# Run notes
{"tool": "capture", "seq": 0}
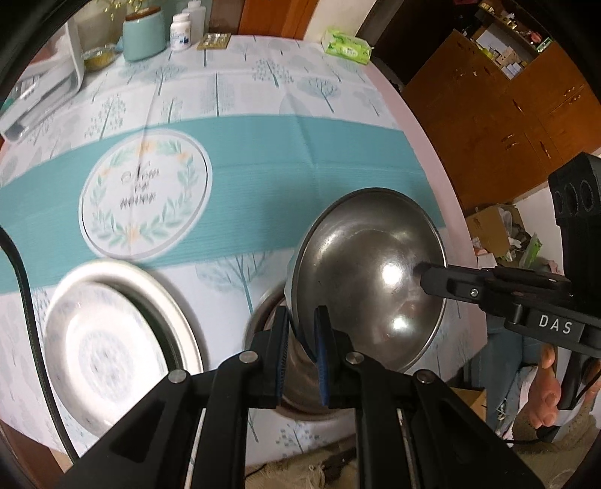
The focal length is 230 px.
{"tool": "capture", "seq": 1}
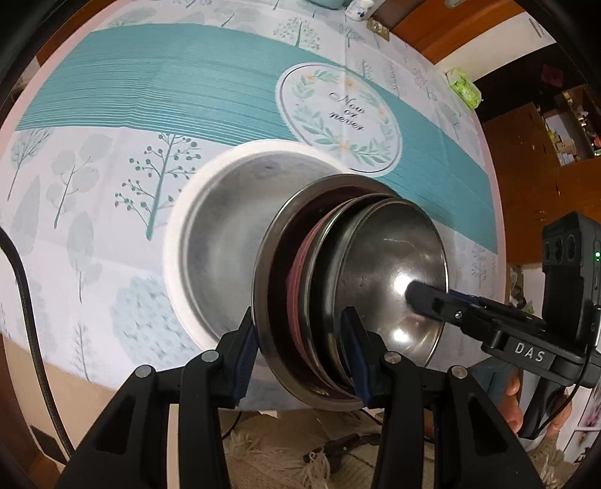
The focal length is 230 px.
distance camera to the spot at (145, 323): 16.1 cm.
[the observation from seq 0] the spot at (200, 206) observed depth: 25.8 cm.
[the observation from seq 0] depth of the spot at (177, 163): 26.3 cm.
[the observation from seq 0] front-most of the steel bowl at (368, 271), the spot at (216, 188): The steel bowl at (368, 271).
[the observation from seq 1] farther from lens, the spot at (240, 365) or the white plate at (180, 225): The white plate at (180, 225).
